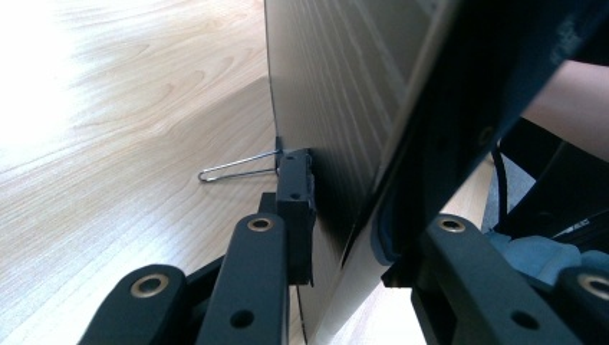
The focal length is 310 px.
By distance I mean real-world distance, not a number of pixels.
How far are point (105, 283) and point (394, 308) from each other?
21.3 cm

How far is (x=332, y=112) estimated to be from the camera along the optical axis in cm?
8.5

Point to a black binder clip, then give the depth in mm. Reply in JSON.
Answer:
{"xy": [295, 184], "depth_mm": 92}

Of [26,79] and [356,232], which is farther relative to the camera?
[26,79]

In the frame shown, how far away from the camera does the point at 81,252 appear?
203 millimetres

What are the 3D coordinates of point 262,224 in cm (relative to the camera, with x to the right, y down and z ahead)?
(-1.1, 1.3, 8.0)

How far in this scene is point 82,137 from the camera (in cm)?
25.0

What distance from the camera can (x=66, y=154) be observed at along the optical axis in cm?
23.7

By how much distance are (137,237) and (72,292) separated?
0.047 meters

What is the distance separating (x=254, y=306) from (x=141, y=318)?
19 millimetres

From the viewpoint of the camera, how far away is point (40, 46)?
0.946 ft

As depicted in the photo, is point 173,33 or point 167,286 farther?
point 173,33

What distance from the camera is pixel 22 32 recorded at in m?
0.291

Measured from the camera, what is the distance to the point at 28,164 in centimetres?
22.4

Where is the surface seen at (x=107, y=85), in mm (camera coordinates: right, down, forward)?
(-184, -81, 288)

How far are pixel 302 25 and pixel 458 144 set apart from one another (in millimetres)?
109

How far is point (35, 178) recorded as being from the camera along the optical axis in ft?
0.722

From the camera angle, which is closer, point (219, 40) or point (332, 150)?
point (332, 150)
